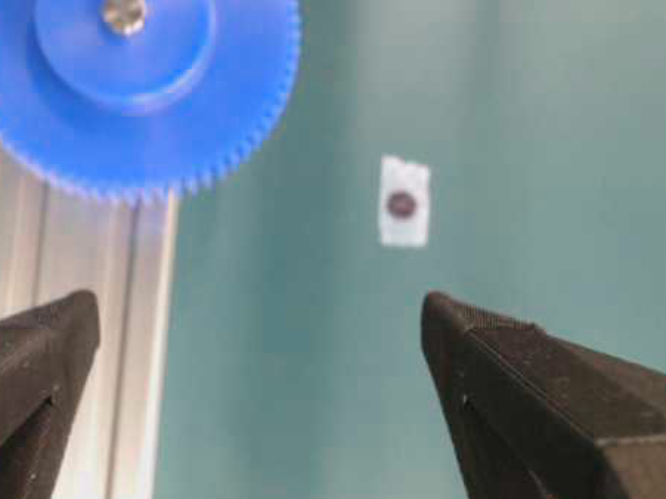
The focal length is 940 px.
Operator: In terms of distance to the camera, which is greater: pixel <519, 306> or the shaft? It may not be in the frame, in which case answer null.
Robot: Pixel <519, 306>
